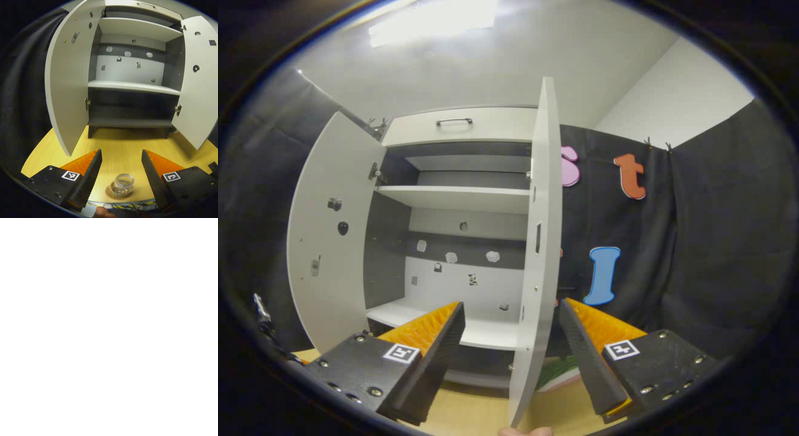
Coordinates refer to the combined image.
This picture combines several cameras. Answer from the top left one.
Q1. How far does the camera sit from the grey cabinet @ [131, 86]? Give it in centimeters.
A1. 37 cm

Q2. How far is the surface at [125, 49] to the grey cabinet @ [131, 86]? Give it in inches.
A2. 15 in

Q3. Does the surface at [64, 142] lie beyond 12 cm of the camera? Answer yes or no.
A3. yes

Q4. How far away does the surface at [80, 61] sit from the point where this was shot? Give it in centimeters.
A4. 27 cm

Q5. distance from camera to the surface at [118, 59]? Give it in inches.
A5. 23 in

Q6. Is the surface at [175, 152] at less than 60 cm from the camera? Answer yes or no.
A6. yes

